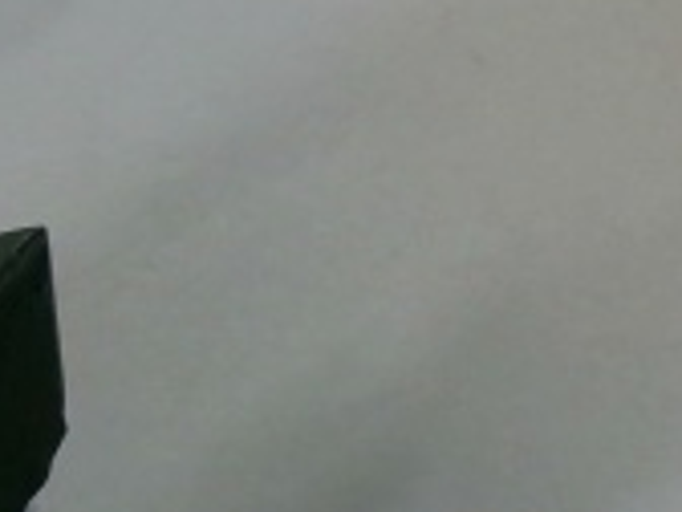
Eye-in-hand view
Q1. For this image, determine the depth of pixel x=205, y=453.
A1. Approx. 0.159 metres

Q2. For this image, determine the depth of pixel x=407, y=392.
A2. Approx. 0.164 metres

Q3. For this image, determine the depth of pixel x=200, y=249.
A3. Approx. 0.178 metres

Q4. For this image, determine the depth of pixel x=6, y=440.
A4. Approx. 0.084 metres

Q5. For this image, determine the depth of pixel x=379, y=485.
A5. Approx. 0.156 metres

Q6. For this image, determine the depth of pixel x=274, y=180.
A6. Approx. 0.185 metres

